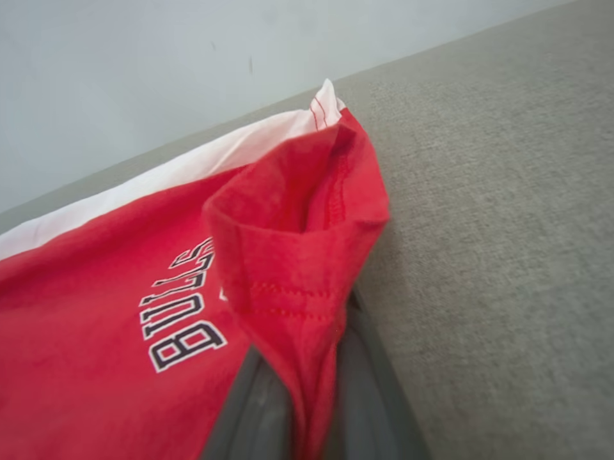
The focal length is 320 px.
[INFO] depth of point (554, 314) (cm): 8.3
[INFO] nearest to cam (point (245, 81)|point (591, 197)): point (591, 197)
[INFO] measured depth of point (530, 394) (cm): 7.4
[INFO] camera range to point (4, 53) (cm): 39.2
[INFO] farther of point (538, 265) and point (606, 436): point (538, 265)
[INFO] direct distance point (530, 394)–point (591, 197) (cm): 7.4
